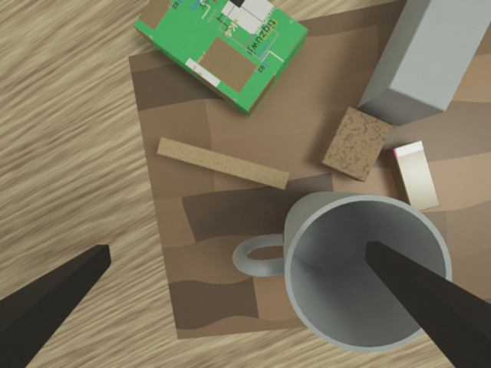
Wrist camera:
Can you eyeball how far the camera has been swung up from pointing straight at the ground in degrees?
6°
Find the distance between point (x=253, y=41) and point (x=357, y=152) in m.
0.129 m
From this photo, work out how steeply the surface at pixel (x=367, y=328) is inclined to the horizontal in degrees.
87°
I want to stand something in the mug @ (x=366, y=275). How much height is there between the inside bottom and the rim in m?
0.095 m
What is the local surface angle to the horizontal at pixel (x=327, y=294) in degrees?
85°
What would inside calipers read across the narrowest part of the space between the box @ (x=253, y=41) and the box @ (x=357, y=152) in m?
0.066 m
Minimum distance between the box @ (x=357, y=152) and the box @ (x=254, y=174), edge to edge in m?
0.030 m
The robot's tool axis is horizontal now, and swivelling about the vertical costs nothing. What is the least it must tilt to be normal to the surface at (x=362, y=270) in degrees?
5°
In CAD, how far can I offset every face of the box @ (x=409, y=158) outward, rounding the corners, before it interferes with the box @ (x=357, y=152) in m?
0.010 m
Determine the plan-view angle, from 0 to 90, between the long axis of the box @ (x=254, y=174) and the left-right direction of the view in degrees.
16°
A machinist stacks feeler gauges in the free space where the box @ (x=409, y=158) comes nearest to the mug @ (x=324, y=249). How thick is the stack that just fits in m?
0.037 m
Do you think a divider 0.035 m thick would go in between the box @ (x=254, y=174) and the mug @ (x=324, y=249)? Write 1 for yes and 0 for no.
0
